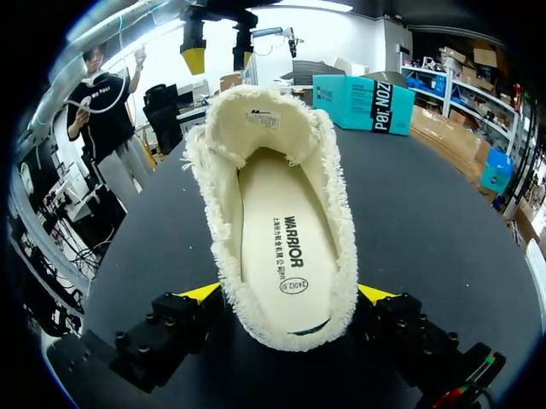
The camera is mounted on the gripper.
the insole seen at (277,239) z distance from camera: 122mm
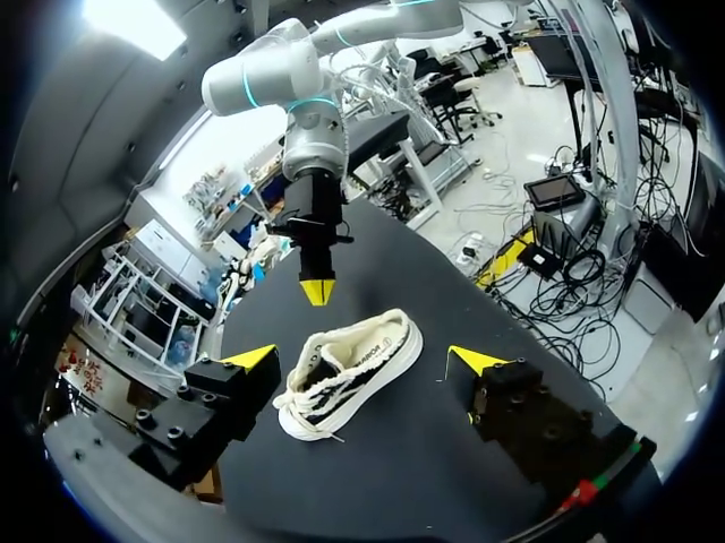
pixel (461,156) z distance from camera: 1641mm
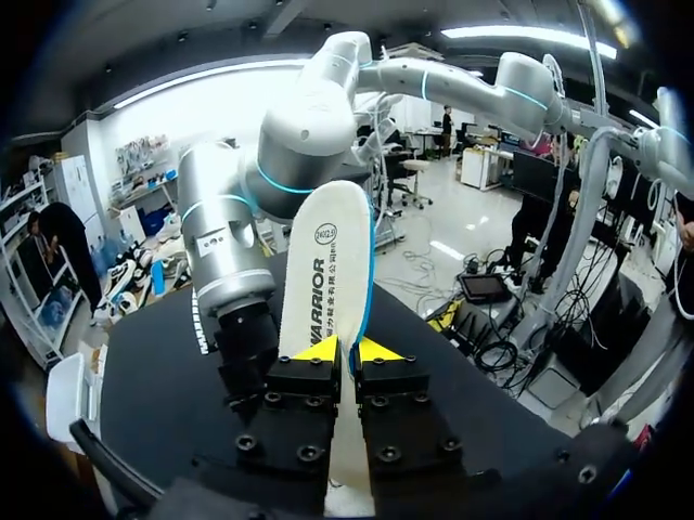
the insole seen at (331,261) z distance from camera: 125mm
